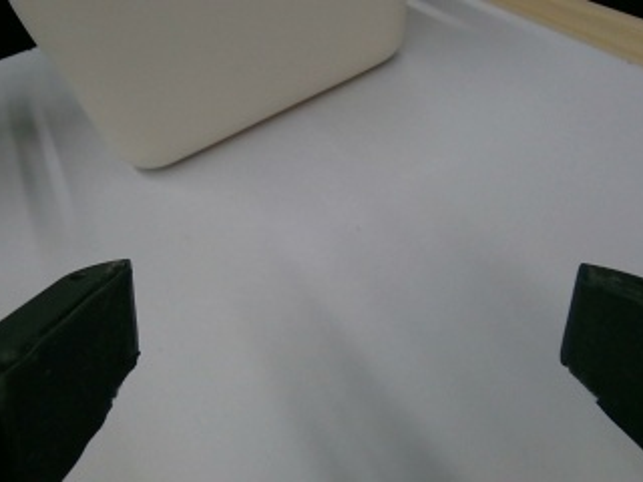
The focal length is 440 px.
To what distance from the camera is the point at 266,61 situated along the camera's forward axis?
28.4 cm

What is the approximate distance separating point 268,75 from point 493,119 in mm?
155

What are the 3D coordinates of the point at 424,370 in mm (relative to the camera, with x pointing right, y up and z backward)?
(47, -59, -200)

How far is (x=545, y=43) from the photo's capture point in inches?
13.69

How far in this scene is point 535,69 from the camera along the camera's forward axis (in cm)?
32.9

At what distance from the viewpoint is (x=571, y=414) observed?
182mm

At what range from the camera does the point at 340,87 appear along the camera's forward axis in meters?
0.344

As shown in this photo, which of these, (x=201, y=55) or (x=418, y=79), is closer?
(x=201, y=55)

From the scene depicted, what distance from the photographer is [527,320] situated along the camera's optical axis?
209 millimetres

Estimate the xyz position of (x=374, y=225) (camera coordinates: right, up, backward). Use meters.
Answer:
(0.031, 0.009, -0.256)

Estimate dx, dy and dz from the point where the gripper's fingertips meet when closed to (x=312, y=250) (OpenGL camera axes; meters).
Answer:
(-0.010, 0.001, -0.137)

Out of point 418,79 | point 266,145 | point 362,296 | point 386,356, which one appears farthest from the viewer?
point 418,79

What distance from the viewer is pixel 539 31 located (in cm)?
35.9

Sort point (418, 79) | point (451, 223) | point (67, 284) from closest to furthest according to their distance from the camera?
point (67, 284) → point (451, 223) → point (418, 79)

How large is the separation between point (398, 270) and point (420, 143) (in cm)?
10.3

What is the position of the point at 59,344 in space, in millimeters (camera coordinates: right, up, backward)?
(-40, -16, -64)

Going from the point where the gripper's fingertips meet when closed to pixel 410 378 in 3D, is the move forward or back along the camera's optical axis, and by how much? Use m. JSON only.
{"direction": "forward", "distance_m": 0.086}

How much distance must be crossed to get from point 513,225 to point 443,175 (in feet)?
0.175

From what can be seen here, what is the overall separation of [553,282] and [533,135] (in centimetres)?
11.3

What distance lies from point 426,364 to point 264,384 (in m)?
0.076

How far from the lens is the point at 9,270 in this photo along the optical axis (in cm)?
26.7

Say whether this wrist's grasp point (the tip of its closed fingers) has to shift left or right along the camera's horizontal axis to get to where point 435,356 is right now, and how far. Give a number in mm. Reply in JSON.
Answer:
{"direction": "right", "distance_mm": 48}

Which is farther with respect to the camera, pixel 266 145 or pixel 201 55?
pixel 266 145

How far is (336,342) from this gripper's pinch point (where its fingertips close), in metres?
0.110

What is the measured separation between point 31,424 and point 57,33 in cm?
22.5

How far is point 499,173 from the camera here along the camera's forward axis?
0.885 feet

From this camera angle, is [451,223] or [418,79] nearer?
[451,223]
